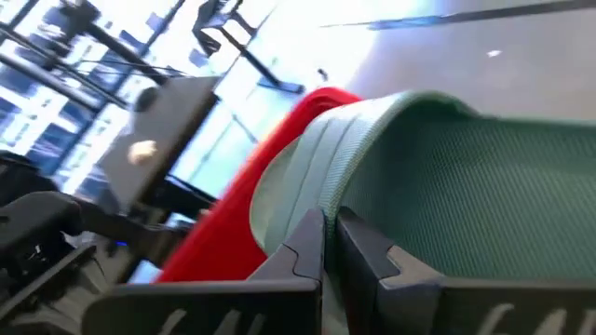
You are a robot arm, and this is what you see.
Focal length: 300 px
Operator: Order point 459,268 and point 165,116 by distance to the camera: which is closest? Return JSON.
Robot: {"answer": "point 459,268"}
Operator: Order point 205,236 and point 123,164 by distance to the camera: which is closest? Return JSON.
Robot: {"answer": "point 205,236"}
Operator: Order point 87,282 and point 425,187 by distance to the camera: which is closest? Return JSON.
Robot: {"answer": "point 425,187"}
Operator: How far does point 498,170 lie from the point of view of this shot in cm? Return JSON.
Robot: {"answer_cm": 13.2}
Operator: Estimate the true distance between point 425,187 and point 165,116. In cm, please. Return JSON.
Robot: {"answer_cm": 103.5}
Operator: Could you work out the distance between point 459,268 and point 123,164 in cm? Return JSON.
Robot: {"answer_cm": 110.9}
